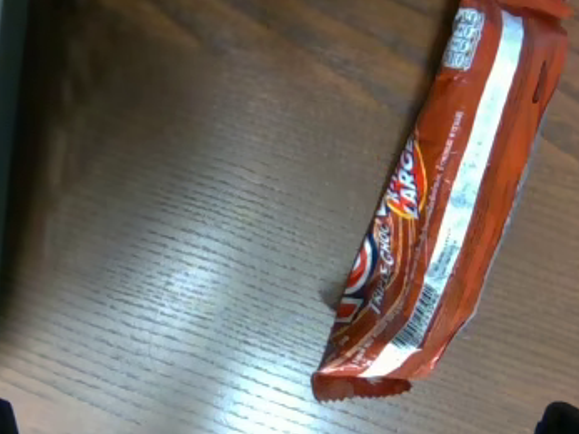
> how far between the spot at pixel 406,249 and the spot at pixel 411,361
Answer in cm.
Best guess: 4.4 cm.
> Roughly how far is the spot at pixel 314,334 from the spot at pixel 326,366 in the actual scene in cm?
I get 3.2 cm.
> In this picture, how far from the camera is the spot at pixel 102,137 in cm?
That's 22.6 cm.
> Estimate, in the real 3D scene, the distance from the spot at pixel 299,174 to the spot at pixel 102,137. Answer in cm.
~8.4 cm
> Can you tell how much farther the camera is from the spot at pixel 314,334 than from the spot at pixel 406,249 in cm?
3.6 cm.
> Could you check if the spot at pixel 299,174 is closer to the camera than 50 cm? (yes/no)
Yes
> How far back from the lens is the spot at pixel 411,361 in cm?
That's 21.3 cm.
